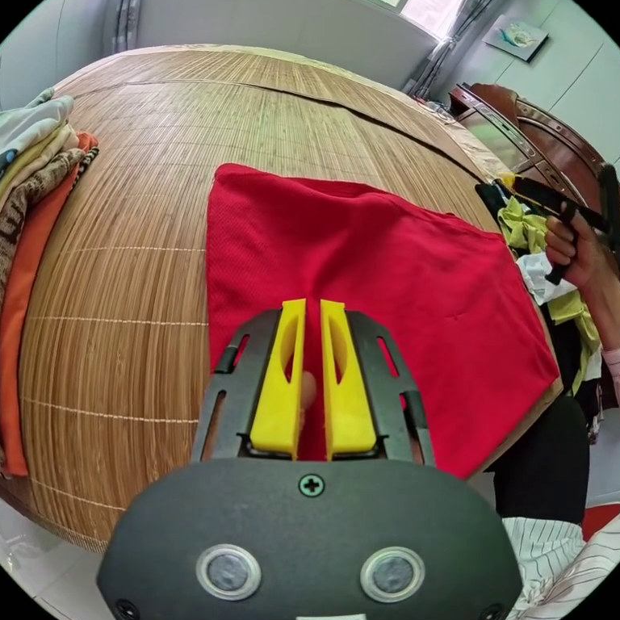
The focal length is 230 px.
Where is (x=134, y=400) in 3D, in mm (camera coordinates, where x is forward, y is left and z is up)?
(169, 167, -87)

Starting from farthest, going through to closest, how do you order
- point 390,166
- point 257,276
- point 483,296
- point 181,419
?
point 390,166, point 483,296, point 257,276, point 181,419

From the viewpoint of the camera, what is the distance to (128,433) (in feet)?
0.505

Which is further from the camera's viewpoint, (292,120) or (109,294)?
(292,120)

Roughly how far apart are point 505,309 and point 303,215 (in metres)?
0.504

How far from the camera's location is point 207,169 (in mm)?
312

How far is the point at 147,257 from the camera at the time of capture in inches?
8.90

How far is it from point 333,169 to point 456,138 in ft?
5.729

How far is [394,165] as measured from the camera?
0.534m

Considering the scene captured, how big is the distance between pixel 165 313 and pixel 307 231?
20.1cm

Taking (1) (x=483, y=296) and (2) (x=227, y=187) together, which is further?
(1) (x=483, y=296)

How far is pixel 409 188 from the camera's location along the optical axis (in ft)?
1.654

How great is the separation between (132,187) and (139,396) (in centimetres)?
30.1

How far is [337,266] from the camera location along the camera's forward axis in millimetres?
289

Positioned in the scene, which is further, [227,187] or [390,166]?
[390,166]

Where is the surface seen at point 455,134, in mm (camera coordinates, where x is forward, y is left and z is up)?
(1311, -1211, 1455)

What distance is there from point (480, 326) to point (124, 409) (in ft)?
1.784

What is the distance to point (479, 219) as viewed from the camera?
0.617m

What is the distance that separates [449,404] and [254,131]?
2.058 feet

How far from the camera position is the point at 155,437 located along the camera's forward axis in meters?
0.163

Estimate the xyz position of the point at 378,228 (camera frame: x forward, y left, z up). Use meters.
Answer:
(0.355, -0.113, 0.135)

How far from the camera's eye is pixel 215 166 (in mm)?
319

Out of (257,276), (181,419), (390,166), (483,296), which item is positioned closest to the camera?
(181,419)
